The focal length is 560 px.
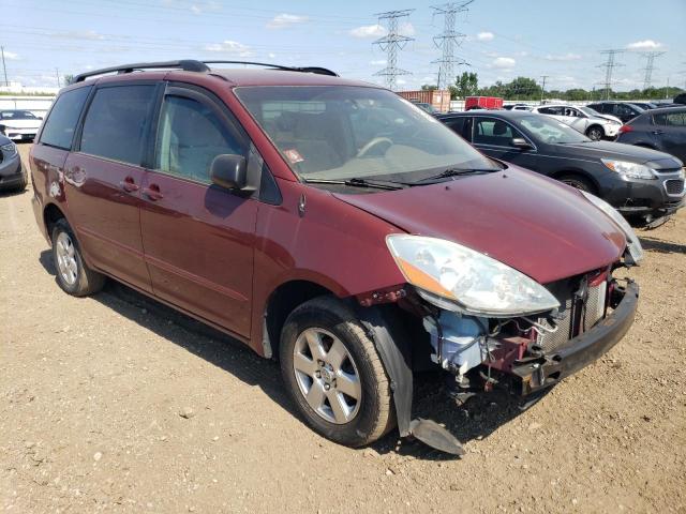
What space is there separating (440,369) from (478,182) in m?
1.13

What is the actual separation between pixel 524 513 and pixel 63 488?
2106 millimetres

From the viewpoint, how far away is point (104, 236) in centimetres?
425

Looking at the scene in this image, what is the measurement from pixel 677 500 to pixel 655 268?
144 inches

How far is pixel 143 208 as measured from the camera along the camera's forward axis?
12.1ft

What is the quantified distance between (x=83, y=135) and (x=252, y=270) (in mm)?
2448

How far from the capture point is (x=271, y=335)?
3.12 metres

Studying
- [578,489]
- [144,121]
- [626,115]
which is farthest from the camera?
[626,115]

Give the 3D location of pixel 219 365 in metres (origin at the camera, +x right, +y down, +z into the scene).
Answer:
(-0.83, 0.73, 3.76)

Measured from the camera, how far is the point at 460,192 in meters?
3.00

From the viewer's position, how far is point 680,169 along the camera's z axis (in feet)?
23.6

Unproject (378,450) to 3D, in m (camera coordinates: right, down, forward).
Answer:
(0.18, 0.99, 2.88)

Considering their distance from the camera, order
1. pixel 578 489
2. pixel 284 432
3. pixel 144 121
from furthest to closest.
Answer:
pixel 144 121 → pixel 284 432 → pixel 578 489

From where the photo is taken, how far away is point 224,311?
3.30 metres

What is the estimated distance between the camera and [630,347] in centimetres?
386

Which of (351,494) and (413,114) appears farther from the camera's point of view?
(413,114)

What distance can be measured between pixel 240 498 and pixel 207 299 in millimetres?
1243

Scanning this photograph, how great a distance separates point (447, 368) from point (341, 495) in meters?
0.77

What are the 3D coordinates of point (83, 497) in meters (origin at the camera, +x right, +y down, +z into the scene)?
(-1.19, 1.11, 2.57)

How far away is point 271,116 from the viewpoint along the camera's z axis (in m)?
3.18

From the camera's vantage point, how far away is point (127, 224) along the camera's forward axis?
3912 mm

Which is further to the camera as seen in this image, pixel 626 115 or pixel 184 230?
pixel 626 115

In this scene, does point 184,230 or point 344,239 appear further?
point 184,230
